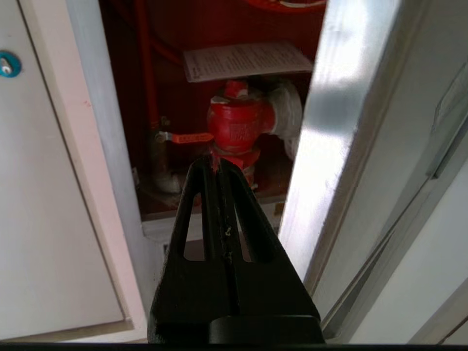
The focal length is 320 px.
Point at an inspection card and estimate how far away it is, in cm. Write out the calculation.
Location: (247, 60)
Edge pixels: (183, 66), (303, 55)
Apparent size = √((303 - 183)² + (66 - 55)²) = 121 px
Physical size ≈ 20.2 cm
Depth = focal length · physical size / apparent size = 320 · 20.2 / 121 = 53.4 cm
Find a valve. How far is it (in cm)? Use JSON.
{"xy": [235, 125], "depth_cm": 57.2}
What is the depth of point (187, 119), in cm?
68.8
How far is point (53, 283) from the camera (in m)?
1.041
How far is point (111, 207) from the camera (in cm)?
84.0
